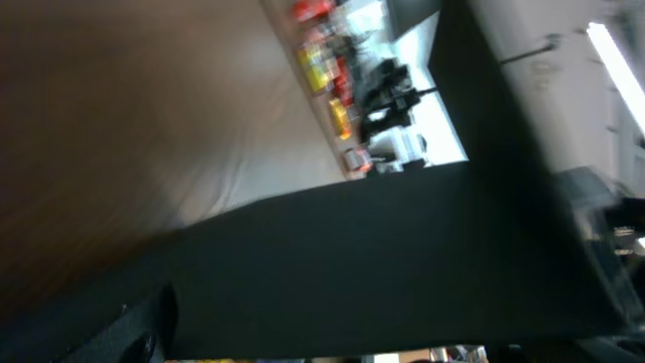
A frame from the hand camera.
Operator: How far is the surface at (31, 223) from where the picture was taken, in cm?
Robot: Approximately 20.2cm
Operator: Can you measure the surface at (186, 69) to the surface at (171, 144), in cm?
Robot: Approximately 11.7cm
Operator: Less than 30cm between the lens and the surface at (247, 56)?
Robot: No
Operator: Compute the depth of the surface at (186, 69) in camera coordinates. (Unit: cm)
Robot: Approximately 39.7cm
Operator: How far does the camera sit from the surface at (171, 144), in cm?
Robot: Approximately 33.5cm
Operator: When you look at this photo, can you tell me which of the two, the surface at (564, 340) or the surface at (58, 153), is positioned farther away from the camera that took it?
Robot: The surface at (58, 153)
